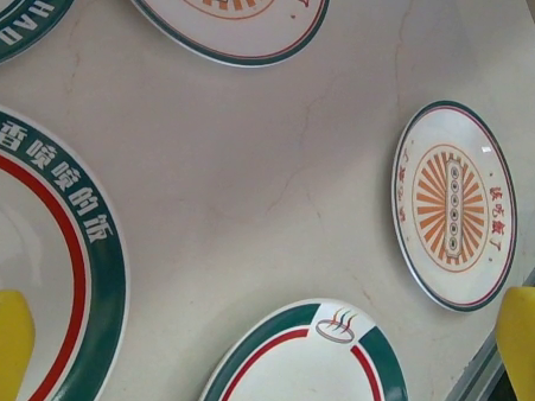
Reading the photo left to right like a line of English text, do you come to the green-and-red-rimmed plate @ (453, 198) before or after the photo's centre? after
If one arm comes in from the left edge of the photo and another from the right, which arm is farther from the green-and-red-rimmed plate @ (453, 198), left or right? left
